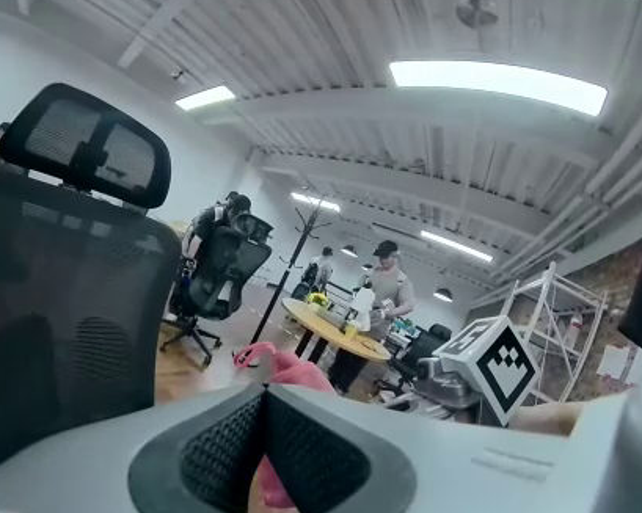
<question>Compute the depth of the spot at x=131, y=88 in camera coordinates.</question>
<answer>208 cm</answer>
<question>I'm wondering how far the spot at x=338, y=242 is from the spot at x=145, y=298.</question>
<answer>445 cm</answer>
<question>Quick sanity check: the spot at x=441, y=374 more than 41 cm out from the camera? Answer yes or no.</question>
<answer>No</answer>
